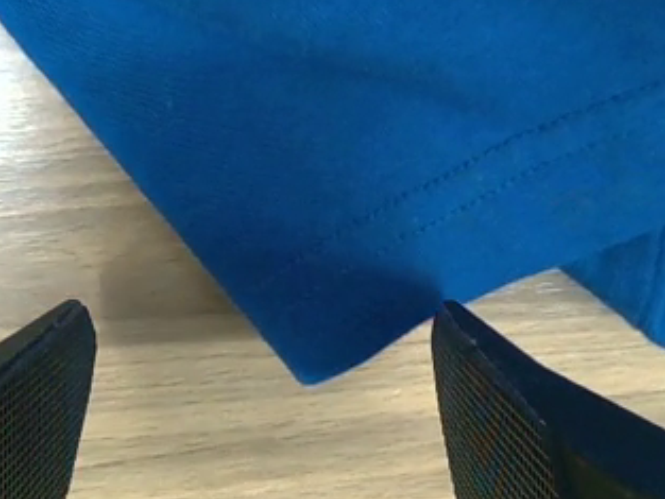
the point at column 253, row 493 camera range	18.7 centimetres.
the point at column 564, row 406 to the point at column 349, row 393 straight line	8.3 centimetres.
depth to the point at column 564, row 406	9.6 centimetres.
closer to viewer the point at column 349, row 393 vs the point at column 90, row 64	The point at column 90, row 64.
closer to camera (the point at column 185, row 96 vs the point at column 408, row 385)	The point at column 185, row 96.
camera range to the point at column 279, row 77	13.1 centimetres.
